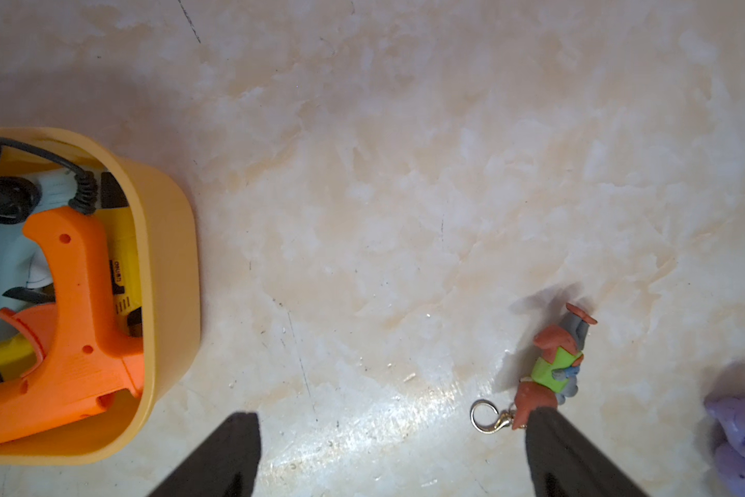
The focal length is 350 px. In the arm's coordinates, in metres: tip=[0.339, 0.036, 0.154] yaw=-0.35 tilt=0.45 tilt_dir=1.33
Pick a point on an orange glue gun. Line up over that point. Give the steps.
Orange glue gun: at (71, 321)
Where the gripper would land: (400, 313)
Offset right in the picture ≈ -0.176 m
Offset up in the picture ≈ 0.007 m (measured parallel to the ground, though from here the point appears below the landing spot)
Picture right, in the arm's axes = (cos(yaw), sin(yaw)) = (cos(-0.35), sin(-0.35)) = (0.939, -0.343)
Picture up, in the arm's axes = (-sin(yaw), cos(yaw)) = (0.343, 0.939)
Move = offset right * picture right + offset up * picture up = -0.176 * (0.939, -0.343) + 0.007 * (0.343, 0.939) = (-0.163, 0.067) m
Target = tip + move = (0.339, 0.036) + (-0.163, 0.067) = (0.176, 0.103) m
Distance to move = sqrt((-0.163)^2 + 0.067^2) = 0.176 m
Lined up before moving (within 0.02 m)? 0.176 >= 0.02, so no
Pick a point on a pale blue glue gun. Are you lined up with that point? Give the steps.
Pale blue glue gun: at (5, 257)
Where the gripper would land: (400, 313)
Offset right in the picture ≈ -0.247 m
Offset up in the picture ≈ 0.038 m
Picture right, in the arm's axes = (cos(yaw), sin(yaw)) = (cos(-0.35), sin(-0.35)) = (0.939, -0.343)
Picture up, in the arm's axes = (-sin(yaw), cos(yaw)) = (0.343, 0.939)
Move = offset right * picture right + offset up * picture up = -0.247 * (0.939, -0.343) + 0.038 * (0.343, 0.939) = (-0.219, 0.120) m
Target = tip + move = (0.339, 0.036) + (-0.219, 0.120) = (0.120, 0.156) m
Distance to move = sqrt((-0.219)^2 + 0.120^2) = 0.250 m
Lined up (within 0.02 m)? 0.250 >= 0.02, so no
